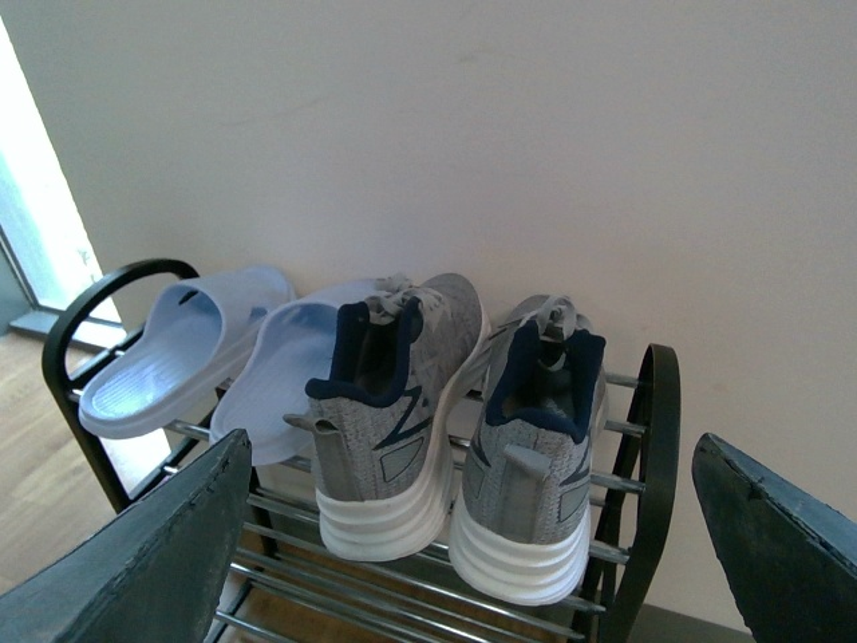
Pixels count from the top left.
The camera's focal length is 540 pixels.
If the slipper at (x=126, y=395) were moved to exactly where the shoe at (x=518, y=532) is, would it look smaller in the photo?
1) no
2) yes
1)
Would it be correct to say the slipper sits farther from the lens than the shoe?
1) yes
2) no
1)
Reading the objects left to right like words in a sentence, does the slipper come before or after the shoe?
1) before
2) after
1)
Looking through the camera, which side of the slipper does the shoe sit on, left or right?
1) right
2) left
1)
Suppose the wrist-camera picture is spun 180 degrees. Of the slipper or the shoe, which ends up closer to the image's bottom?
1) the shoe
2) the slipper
2)
